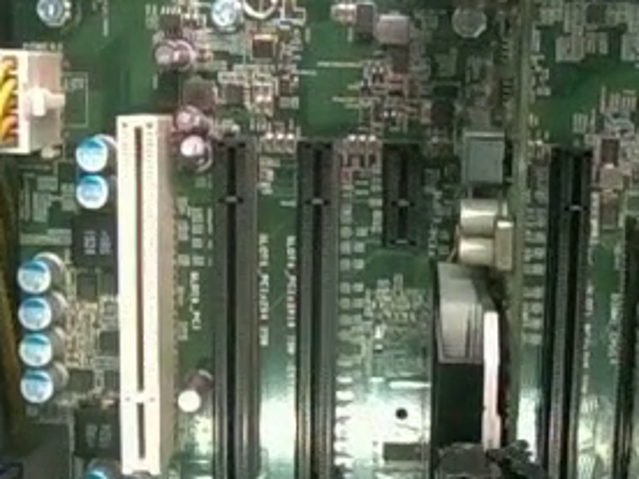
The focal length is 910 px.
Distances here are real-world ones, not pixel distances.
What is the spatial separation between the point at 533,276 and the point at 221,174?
8.0 centimetres

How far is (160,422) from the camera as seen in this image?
0.23 metres

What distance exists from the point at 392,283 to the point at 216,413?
55mm

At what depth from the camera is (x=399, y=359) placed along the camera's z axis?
0.23 meters

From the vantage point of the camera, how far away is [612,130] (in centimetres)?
21.6

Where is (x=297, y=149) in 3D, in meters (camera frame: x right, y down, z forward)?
(-0.005, -0.022, 0.223)

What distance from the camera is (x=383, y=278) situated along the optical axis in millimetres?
228

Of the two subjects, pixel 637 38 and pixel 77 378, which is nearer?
pixel 637 38

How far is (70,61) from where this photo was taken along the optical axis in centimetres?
22.9

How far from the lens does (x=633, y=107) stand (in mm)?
215

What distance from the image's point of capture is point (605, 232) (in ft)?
0.72

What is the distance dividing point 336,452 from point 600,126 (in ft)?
0.35

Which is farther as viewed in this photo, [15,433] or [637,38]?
[15,433]

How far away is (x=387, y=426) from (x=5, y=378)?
96mm

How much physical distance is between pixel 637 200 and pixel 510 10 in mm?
56

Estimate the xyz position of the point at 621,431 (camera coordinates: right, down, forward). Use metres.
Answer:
(0.077, 0.049, 0.226)

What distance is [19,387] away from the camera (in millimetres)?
239

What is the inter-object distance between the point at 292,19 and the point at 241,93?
22 millimetres

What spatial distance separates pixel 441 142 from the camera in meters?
0.22

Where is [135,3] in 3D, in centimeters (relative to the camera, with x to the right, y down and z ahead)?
(-4.4, -5.7, 22.5)
